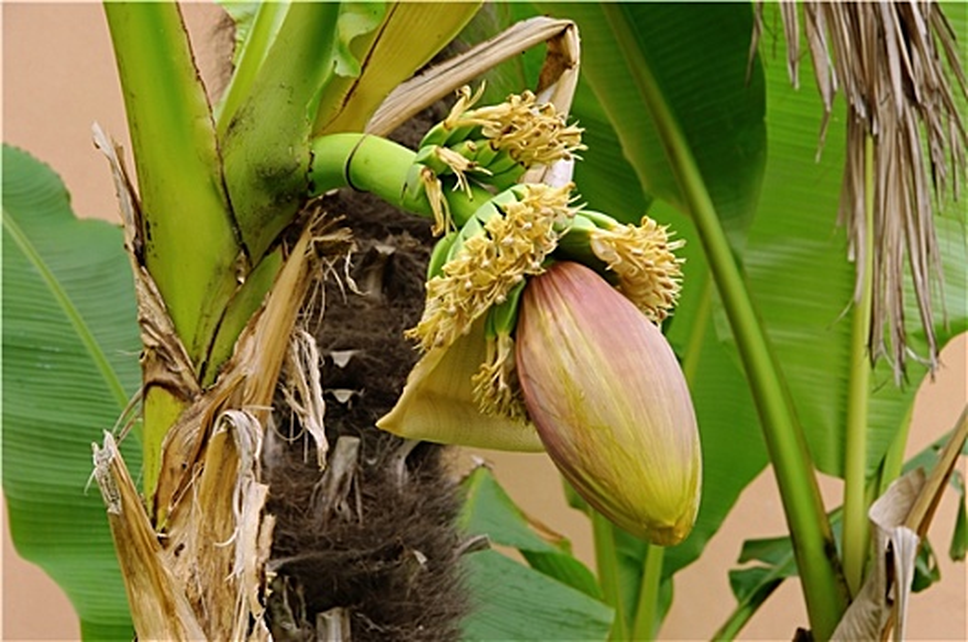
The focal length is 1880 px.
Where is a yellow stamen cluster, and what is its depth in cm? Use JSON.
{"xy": [492, 263], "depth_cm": 151.5}
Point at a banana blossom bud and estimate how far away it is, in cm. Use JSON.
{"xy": [611, 402], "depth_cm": 148.0}
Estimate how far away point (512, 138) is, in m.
1.59
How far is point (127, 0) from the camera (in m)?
1.77
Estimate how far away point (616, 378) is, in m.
1.48
